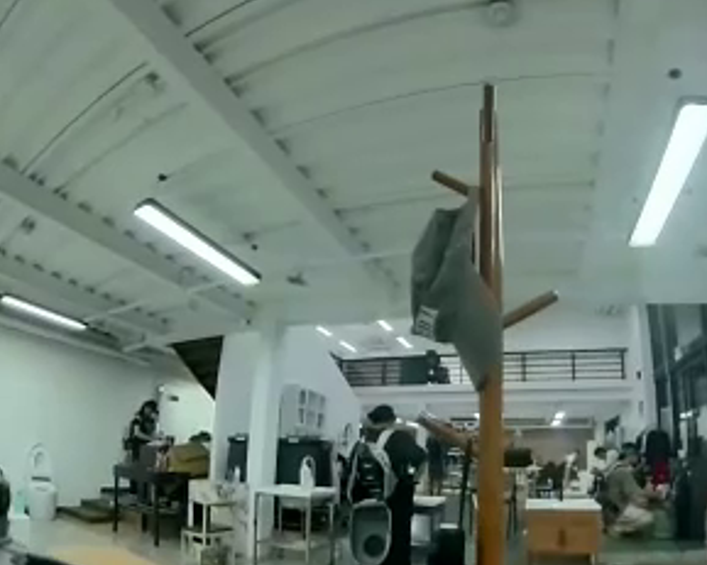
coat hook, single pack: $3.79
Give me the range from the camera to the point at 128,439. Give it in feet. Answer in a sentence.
It's 16.4 ft away.
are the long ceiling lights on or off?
the long ceiling lights are on.
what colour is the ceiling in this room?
the ceiling is white.
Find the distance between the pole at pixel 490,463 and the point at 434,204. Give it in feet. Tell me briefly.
Around 8.2 ft.
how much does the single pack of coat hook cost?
$3.79
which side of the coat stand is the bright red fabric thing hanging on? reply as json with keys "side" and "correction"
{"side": "left", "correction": "the fabric thing hanging there is grey, not bright red"}
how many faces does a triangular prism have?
a triangular prism has five faces.
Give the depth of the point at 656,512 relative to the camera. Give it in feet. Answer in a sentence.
Its depth is about 7.6 ft.
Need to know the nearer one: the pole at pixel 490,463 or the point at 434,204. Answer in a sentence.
It looks like the pole at pixel 490,463 is nearer.
